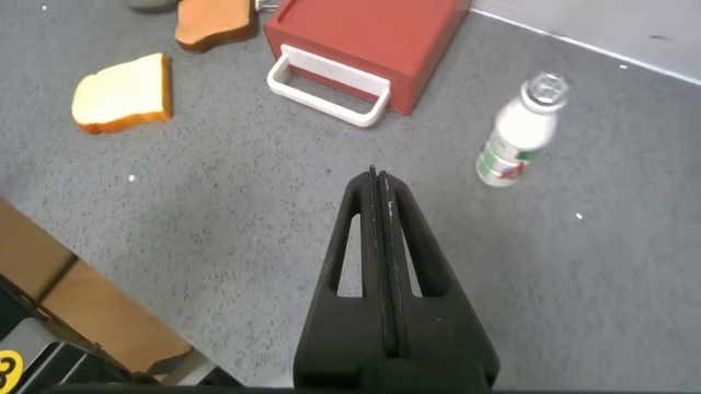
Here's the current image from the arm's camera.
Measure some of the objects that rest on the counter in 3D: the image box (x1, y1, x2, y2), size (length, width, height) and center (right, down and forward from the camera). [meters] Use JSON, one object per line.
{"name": "white bottle", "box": [475, 73, 568, 187], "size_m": [0.042, 0.039, 0.146], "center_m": [0.154, -0.048, 0.340]}

